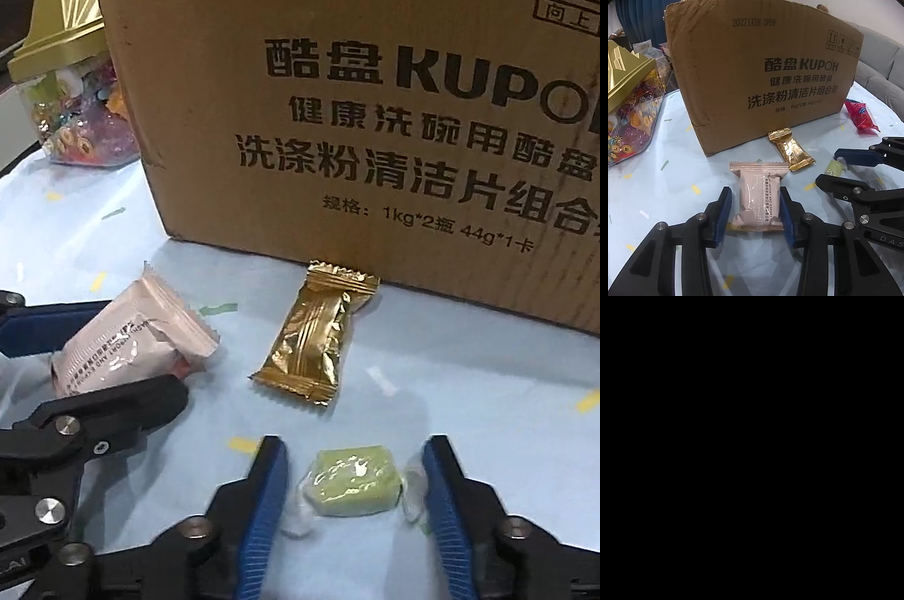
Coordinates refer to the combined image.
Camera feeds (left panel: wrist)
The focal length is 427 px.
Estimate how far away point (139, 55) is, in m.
0.108
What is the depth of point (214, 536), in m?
0.073
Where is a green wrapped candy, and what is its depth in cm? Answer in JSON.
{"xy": [354, 480], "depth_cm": 11.5}
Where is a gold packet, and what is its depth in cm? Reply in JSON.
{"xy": [314, 342], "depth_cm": 14.5}
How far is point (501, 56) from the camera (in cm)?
8.5
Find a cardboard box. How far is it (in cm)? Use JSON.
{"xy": [452, 100], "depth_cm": 9.9}
